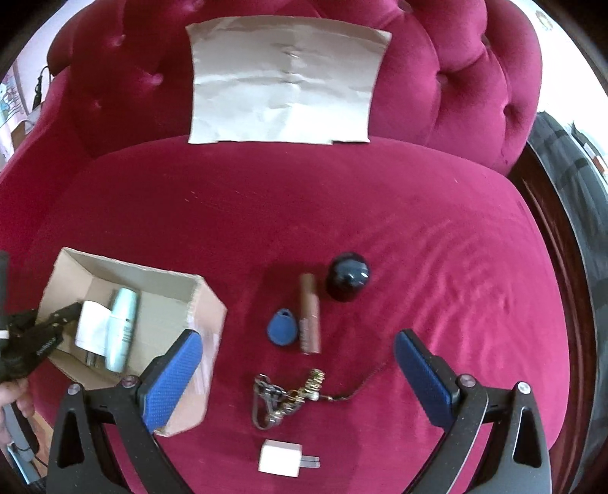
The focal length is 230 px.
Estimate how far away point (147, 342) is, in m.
0.192
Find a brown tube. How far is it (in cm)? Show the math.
Pixel: (309, 313)
Endpoints: (308, 273), (310, 354)
Size in the image = sqrt((310 - 308)^2 + (354 - 273)^2) = 81 px
Physical size: about 7.4 cm
Distance = focal length * physical size / size in the image = 230 * 7.4 / 81 = 21.0 cm
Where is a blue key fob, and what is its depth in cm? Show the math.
Pixel: (280, 326)
Endpoints: (274, 313), (290, 344)
Size in the image = sqrt((290 - 274)^2 + (344 - 313)^2) = 35 px
Physical size: about 3.2 cm
Distance = focal length * physical size / size in the image = 230 * 3.2 / 35 = 21.0 cm
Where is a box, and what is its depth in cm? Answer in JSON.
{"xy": [207, 300], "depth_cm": 16.8}
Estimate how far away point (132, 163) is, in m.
0.337
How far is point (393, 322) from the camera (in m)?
0.213
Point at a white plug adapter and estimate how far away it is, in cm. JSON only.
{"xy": [281, 458], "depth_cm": 13.4}
